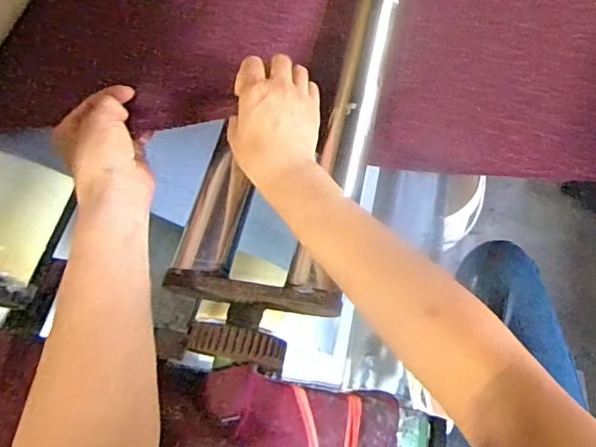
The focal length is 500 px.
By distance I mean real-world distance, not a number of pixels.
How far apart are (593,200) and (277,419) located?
4.501 feet

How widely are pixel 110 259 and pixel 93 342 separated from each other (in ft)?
0.195

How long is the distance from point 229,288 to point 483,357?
216 mm

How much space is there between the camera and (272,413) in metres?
0.465

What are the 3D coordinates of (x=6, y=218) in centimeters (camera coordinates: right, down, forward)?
(-30.0, -1.0, 62.0)

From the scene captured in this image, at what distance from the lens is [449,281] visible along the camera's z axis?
1.227ft

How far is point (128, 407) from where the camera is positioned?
1.280ft

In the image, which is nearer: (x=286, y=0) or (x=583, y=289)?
(x=286, y=0)

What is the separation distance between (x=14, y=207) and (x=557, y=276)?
1421mm

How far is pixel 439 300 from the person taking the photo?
36.5 centimetres

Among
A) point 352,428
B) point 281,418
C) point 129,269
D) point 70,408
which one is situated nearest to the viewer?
point 70,408

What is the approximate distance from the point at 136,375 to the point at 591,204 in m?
1.470

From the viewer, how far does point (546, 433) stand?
28.2 cm

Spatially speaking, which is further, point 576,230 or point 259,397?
point 576,230

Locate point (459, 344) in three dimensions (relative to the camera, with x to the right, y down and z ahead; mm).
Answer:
(114, 84, 346)

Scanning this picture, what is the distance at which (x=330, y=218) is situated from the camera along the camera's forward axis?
1.381 ft

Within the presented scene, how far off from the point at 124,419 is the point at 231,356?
0.299 ft

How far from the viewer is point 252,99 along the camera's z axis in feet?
1.452

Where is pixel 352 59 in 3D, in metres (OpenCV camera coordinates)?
(0.058, -0.174, 0.519)

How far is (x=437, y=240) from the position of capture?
3.493 ft

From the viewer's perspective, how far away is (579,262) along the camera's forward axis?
4.759 ft

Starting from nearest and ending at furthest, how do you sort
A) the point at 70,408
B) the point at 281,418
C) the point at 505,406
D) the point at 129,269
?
the point at 505,406, the point at 70,408, the point at 129,269, the point at 281,418
